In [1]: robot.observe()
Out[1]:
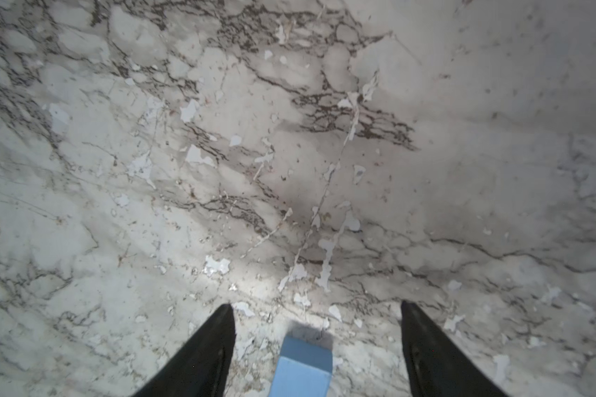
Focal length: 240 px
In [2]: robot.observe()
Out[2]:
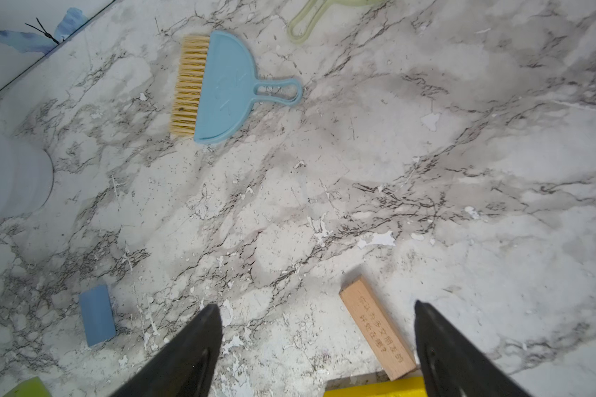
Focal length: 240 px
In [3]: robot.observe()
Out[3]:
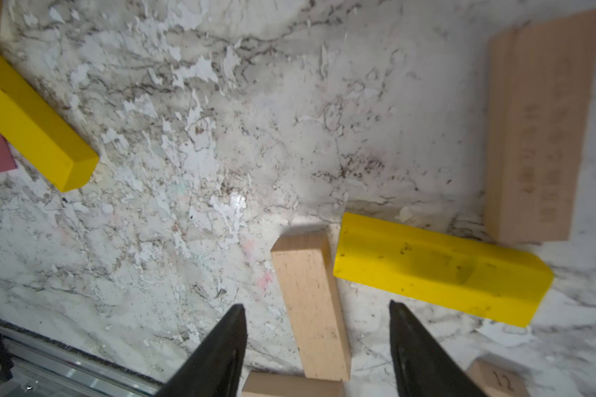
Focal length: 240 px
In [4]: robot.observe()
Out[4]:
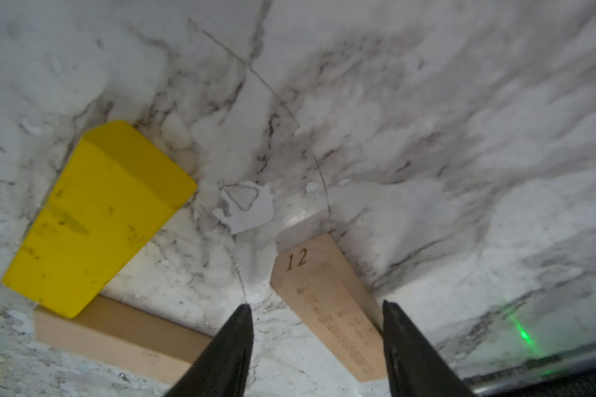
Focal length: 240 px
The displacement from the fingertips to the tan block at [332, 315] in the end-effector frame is 7 mm right, 7 mm up and 4 mm back.
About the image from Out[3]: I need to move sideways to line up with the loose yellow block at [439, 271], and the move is 58 mm right.
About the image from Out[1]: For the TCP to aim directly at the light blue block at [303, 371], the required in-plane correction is 5 mm left and 46 mm down.
